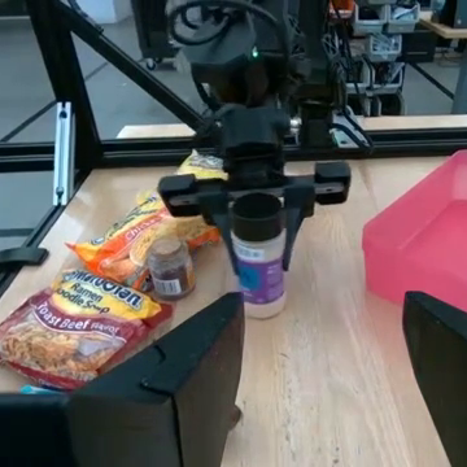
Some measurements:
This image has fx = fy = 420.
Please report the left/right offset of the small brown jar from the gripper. 11.7 cm left
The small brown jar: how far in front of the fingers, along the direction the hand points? 26.3 cm
